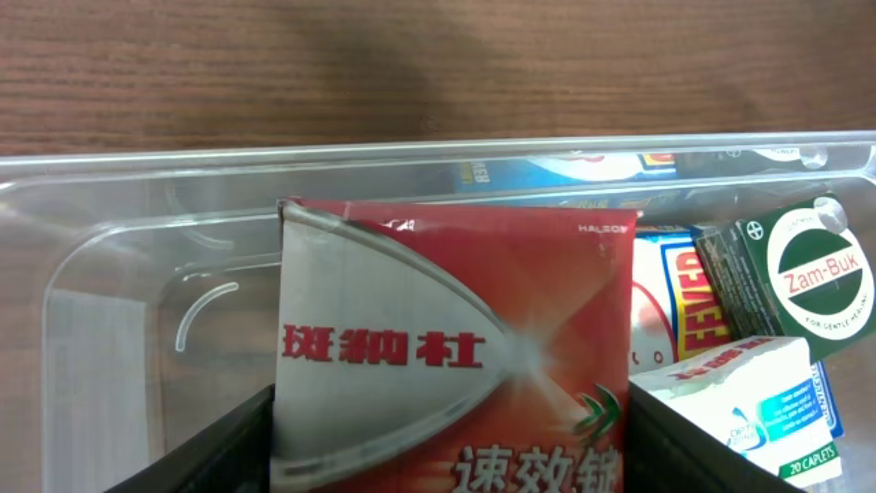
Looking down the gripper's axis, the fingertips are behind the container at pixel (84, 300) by 6 cm.
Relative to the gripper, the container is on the left.
